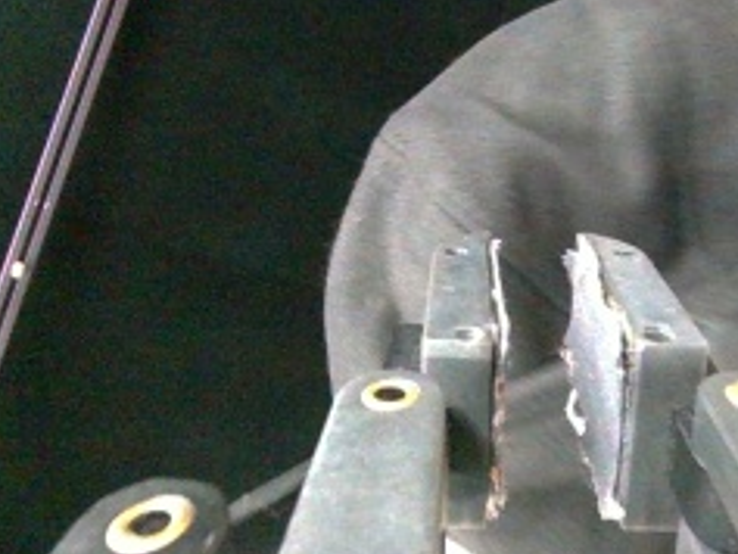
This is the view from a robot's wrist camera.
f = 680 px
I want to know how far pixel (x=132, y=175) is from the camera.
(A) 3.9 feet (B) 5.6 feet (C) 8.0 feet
(A)
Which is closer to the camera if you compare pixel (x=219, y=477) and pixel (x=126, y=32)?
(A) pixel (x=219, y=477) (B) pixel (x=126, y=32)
(B)
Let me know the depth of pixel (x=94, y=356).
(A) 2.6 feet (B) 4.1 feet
(B)
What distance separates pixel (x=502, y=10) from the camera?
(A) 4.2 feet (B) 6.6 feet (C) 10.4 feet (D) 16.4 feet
(A)
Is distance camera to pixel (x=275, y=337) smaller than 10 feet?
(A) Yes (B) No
(A)
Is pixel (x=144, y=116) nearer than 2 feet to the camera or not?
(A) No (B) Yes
(A)
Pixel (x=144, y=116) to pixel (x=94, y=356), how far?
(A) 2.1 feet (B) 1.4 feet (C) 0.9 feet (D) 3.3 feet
(B)
